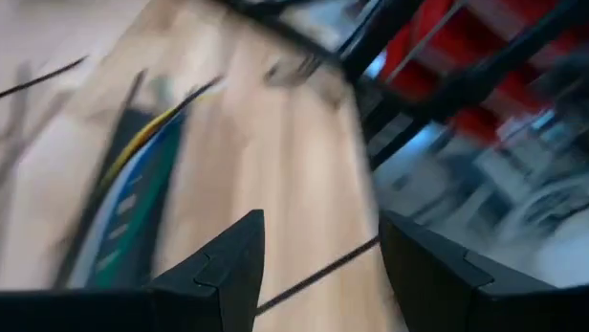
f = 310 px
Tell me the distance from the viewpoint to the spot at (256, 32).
About 51.8 centimeters
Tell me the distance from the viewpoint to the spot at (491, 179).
About 172.0 centimeters
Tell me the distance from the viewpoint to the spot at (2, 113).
About 23.6 centimeters
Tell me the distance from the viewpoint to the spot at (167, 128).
About 30.7 centimeters
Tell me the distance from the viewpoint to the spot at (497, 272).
About 6.2 centimeters
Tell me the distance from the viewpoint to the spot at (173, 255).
About 23.9 centimeters
